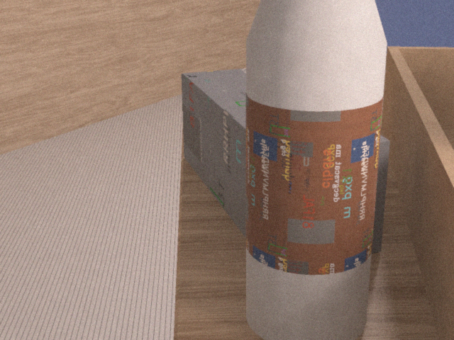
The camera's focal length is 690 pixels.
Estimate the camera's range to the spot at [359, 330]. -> 32.9 cm
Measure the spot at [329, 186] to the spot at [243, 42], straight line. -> 417.9 cm
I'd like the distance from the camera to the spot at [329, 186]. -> 29.0 cm
